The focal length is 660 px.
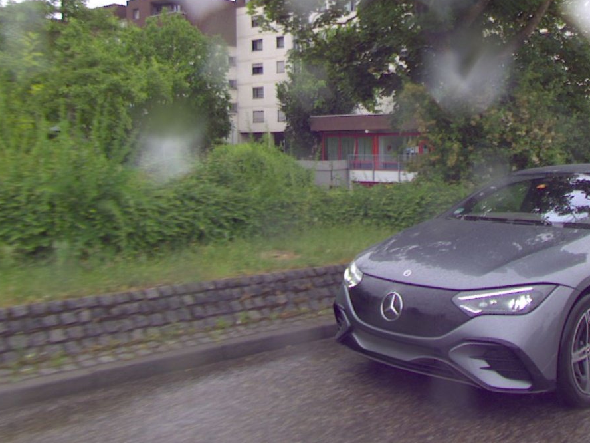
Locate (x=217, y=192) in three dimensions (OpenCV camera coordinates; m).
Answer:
(-1.00, -0.37, 8.69)

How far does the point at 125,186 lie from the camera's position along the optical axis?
767 centimetres

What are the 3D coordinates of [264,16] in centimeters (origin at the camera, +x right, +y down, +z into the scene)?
(-62, -403, 1330)

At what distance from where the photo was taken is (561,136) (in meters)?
10.5

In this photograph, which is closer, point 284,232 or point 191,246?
point 191,246

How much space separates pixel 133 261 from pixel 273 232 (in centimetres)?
231

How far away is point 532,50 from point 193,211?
7137 millimetres

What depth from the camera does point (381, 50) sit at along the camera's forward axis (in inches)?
531

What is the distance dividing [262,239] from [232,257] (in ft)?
4.99

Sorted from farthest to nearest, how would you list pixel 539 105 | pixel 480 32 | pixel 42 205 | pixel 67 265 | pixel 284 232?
pixel 480 32 → pixel 539 105 → pixel 284 232 → pixel 42 205 → pixel 67 265

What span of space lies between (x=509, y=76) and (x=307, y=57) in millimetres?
4286

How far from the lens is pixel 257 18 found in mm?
13160

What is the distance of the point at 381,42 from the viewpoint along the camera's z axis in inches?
528

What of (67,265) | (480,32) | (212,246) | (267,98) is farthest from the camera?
(267,98)

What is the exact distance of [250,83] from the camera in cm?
7748

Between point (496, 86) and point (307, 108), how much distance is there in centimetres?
3993

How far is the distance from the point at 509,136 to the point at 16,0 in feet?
48.9

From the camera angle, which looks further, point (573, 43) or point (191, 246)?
point (573, 43)

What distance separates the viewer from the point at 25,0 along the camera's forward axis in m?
16.7

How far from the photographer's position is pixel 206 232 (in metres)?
8.20

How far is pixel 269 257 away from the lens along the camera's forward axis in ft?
22.6

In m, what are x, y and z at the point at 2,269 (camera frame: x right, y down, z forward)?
(-2.58, 0.39, 6.07)

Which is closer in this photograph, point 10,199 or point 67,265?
point 67,265
